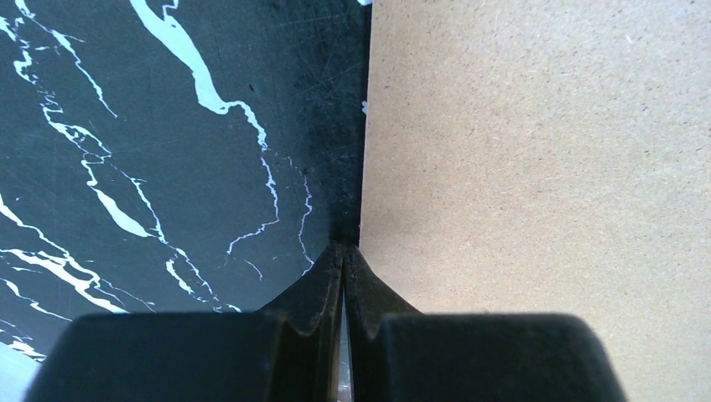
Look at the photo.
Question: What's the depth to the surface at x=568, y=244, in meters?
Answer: 0.138m

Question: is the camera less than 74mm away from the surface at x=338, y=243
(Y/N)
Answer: N

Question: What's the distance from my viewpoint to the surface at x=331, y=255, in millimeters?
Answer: 123mm

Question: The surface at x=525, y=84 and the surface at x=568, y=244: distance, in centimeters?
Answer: 7.4cm

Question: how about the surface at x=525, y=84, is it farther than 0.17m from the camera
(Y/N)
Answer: N

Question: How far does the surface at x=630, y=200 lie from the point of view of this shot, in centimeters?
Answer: 12.2cm

